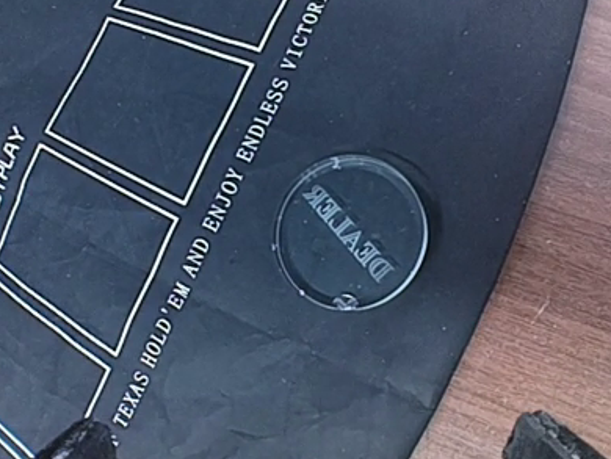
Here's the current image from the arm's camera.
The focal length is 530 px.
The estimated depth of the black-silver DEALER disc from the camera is 0.204 m.
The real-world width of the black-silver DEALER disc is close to 0.061 m.
